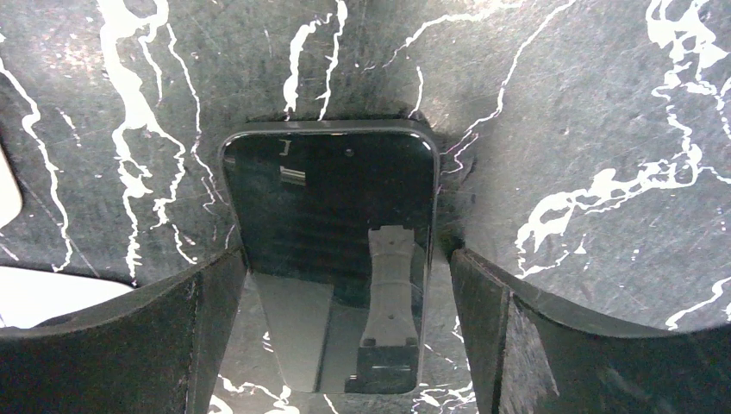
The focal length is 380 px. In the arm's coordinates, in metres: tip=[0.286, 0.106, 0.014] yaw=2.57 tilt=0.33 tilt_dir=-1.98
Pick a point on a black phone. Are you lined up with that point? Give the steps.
Black phone: at (331, 181)
Where the gripper would land: (346, 255)
Error right in the picture ≈ -0.004 m
Error up in the picture ≈ 0.036 m
Picture right, in the arm's axes = (cos(yaw), sin(yaw)) = (cos(2.57), sin(2.57)) = (-0.841, 0.541)
Picture up, in the arm's axes = (-sin(yaw), cos(yaw)) = (-0.541, -0.841)
Move = error right * picture right + error up * picture up = -0.004 * (-0.841, 0.541) + 0.036 * (-0.541, -0.841) = (-0.016, -0.032) m
Goal = tip + move = (0.286, 0.106) + (-0.016, -0.032) = (0.270, 0.074) m
Distance to move = sqrt((-0.016)^2 + (-0.032)^2) = 0.036 m
Lined up (within 0.02 m)? 0.036 >= 0.02, so no
